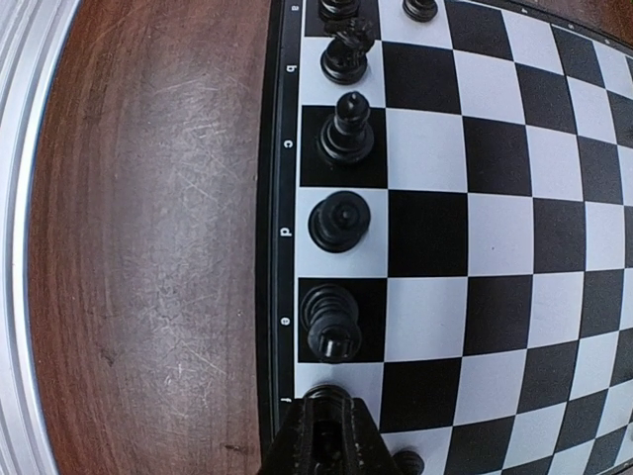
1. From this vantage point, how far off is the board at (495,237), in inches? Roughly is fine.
5
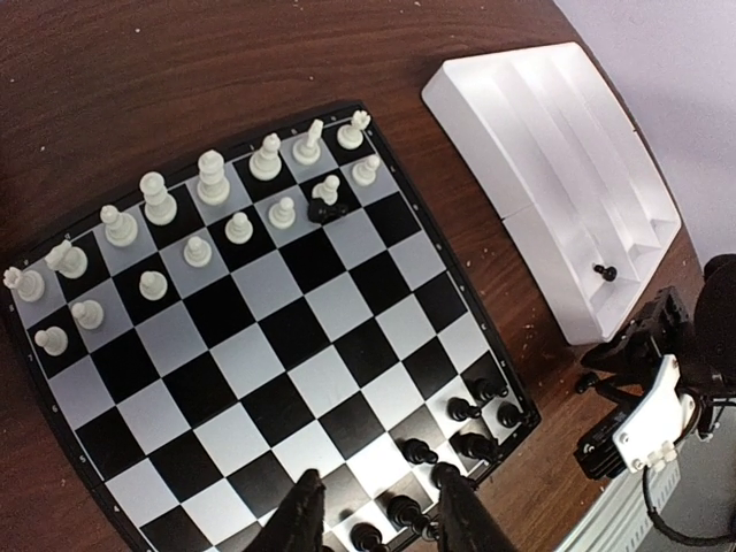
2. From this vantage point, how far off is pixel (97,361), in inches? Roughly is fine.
7
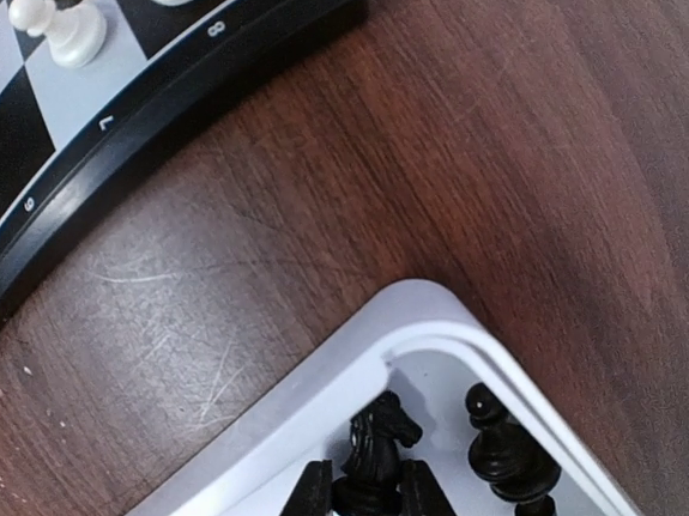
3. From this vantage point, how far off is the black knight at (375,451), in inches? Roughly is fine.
3
